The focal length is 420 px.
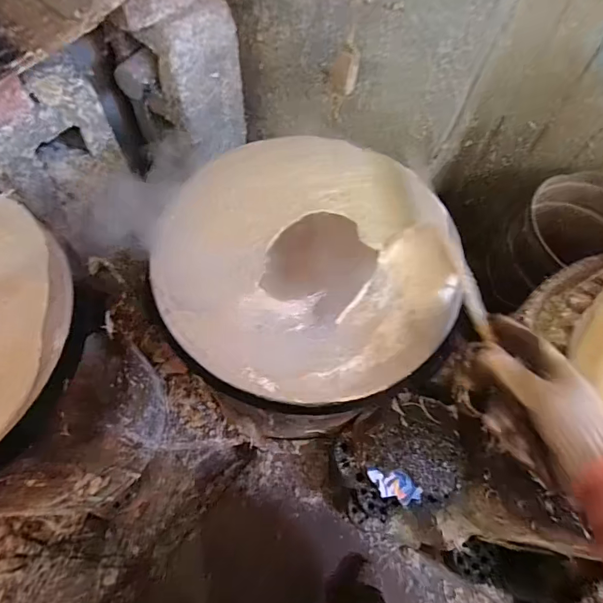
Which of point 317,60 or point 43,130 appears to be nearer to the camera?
point 43,130

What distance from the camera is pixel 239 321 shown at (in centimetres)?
46.7

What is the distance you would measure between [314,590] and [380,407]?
0.758m

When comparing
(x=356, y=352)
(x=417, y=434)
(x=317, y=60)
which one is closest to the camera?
(x=356, y=352)

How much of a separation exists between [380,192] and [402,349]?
0.714 feet

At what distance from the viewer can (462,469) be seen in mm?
610

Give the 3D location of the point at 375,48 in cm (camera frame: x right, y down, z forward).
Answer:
(14.9, -50.7, 83.4)

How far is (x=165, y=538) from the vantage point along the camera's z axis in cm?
111.0

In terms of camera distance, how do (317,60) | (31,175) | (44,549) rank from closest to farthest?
1. (31,175)
2. (44,549)
3. (317,60)

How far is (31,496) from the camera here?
0.585 meters

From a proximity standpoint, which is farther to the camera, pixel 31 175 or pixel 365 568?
pixel 365 568

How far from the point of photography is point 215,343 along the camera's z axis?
0.456 meters

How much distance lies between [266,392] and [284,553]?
0.906 meters

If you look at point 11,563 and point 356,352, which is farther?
point 11,563

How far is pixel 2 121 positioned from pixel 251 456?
3.153ft

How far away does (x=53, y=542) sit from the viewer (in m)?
0.808

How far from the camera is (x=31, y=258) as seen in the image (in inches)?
18.89

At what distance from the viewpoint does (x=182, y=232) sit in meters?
0.517

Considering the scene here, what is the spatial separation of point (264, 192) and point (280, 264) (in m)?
0.108

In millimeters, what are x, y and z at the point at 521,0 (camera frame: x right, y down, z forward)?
(331, -454, 626)

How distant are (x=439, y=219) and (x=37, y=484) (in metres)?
0.634

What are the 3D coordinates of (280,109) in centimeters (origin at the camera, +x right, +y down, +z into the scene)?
(-5.8, -51.7, 111.7)

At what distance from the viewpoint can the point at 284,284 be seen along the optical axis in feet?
1.618
